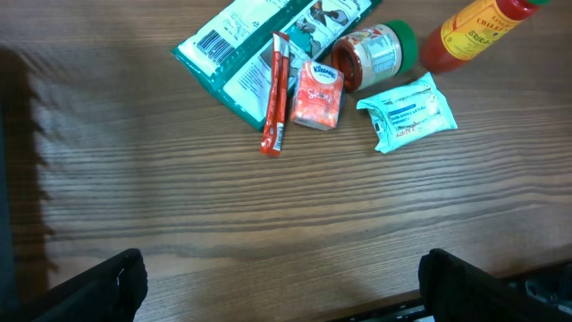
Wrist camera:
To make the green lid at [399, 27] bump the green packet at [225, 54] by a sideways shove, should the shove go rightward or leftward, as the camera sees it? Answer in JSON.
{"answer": "leftward"}
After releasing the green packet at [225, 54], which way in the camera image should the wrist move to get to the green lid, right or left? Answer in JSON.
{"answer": "right"}
